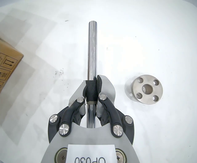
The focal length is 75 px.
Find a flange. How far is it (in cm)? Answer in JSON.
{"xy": [146, 89], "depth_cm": 14.3}
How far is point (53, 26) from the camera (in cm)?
22.4
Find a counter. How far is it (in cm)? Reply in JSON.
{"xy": [138, 38], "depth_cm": 18.2}
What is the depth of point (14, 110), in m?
0.193
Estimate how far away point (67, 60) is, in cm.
19.6
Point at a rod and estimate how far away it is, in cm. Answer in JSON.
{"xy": [93, 46], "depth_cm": 12.5}
